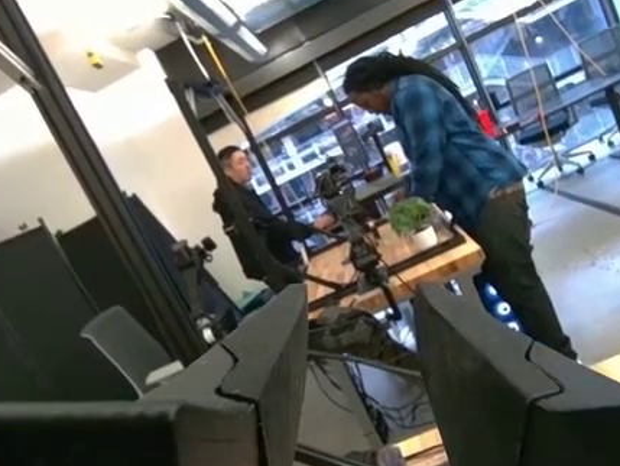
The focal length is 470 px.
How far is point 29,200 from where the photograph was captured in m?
3.813

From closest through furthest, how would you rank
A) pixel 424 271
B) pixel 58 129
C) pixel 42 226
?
pixel 58 129
pixel 424 271
pixel 42 226

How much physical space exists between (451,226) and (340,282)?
0.529 metres

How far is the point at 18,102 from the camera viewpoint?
3.693 metres

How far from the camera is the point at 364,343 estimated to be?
26.08 inches

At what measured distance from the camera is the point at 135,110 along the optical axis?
16.156ft

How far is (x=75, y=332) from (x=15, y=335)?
36.5cm

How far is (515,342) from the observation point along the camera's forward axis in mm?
74

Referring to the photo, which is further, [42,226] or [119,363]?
[42,226]

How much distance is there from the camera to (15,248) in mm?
3010

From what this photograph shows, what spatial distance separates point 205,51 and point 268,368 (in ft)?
18.283

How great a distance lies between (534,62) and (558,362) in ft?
17.515

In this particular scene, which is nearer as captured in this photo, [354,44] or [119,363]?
[119,363]

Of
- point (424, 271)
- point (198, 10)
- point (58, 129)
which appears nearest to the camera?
point (58, 129)

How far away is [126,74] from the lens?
4944 millimetres

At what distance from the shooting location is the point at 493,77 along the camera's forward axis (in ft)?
15.448

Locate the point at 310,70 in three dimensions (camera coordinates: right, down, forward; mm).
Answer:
(5, -1759, 5078)

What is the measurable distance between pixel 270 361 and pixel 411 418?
7.477ft

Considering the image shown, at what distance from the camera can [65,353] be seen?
297.3 centimetres

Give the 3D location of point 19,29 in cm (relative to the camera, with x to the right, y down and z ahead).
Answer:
(-37.8, -26.5, 61.8)

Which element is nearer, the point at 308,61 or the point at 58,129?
the point at 58,129

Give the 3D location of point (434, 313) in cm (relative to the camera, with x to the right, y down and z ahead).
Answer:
(2.4, 1.6, 9.2)

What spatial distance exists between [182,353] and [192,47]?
5.031m
